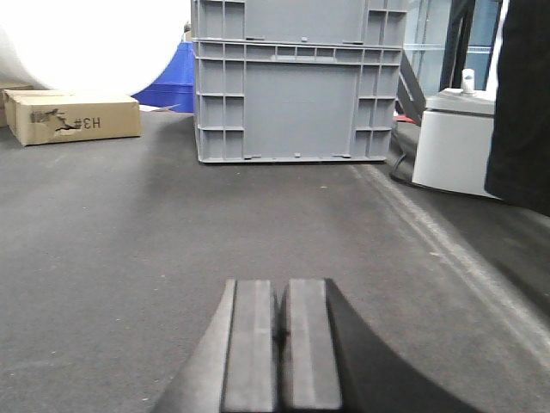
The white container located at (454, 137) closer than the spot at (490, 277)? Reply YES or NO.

NO

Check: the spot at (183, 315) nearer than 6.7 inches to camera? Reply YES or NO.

NO

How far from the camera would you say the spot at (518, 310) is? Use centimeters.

Looks like 40.6 centimeters.

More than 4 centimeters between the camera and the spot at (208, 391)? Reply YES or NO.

YES

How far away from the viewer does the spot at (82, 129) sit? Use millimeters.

953 millimeters from the camera.

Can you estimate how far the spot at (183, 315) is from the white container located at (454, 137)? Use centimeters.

My estimate is 52.3 centimeters.

